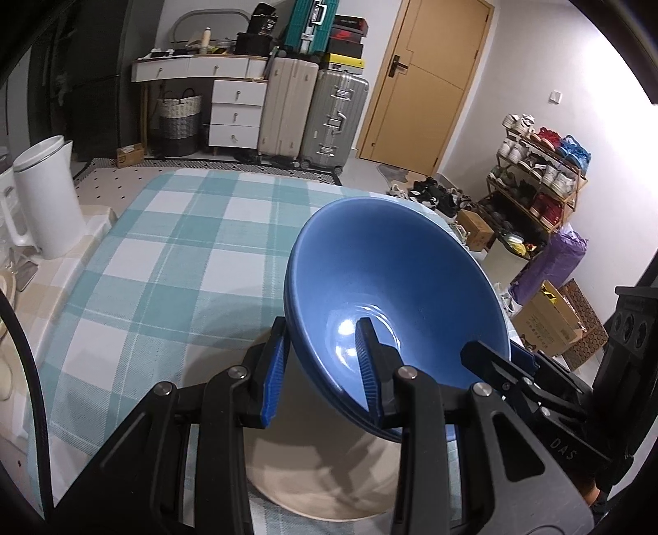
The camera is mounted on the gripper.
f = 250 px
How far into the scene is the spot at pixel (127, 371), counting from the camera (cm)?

~19.6 cm.

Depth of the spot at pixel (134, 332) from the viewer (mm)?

~234 mm.

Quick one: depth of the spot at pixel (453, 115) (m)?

~2.465 m.

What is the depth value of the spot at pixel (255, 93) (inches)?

~61.5 in.

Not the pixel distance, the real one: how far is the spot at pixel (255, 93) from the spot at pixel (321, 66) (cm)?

~57.6 cm.

